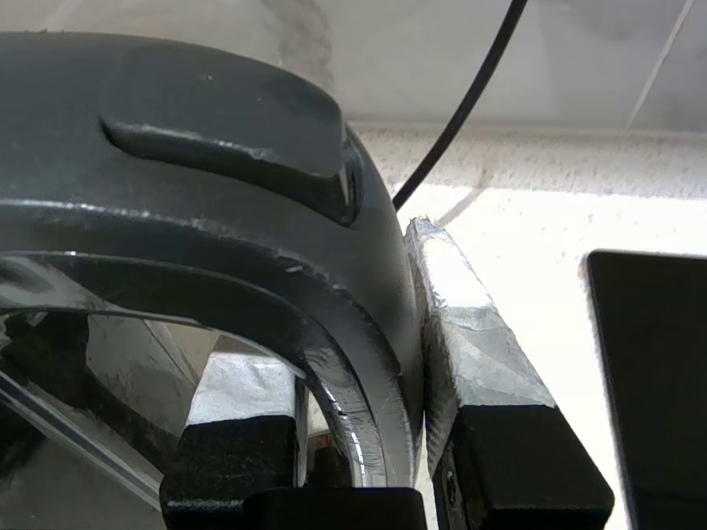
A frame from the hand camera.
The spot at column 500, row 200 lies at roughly 40.7cm from the camera.
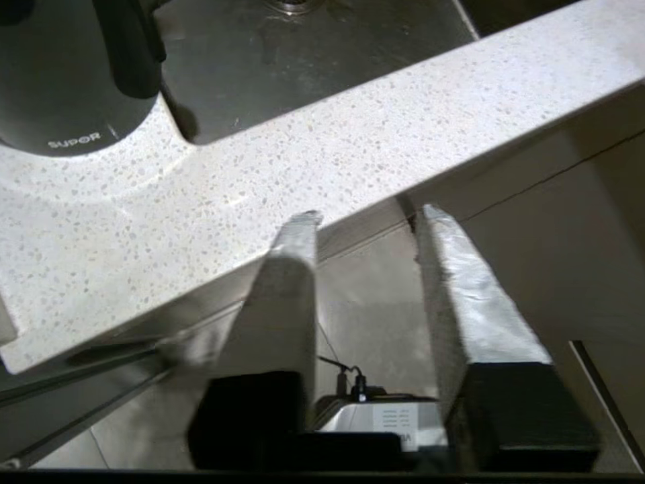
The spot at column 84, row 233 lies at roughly 31.9cm from the camera.
